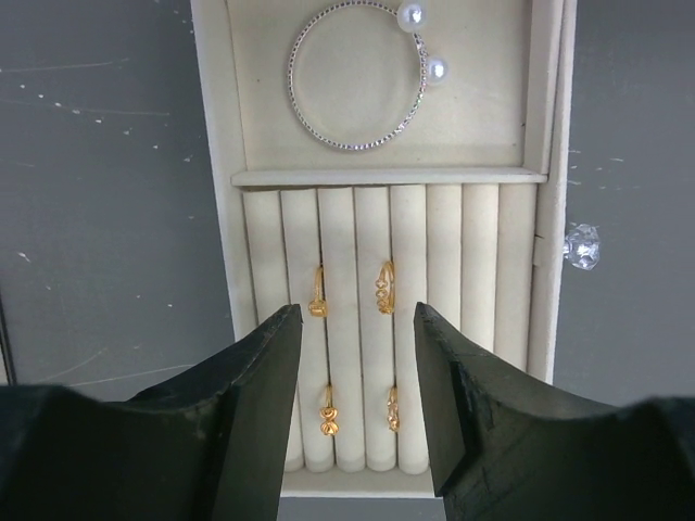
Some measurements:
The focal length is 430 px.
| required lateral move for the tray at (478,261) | Right. |
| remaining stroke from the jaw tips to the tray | 3.5 cm. |
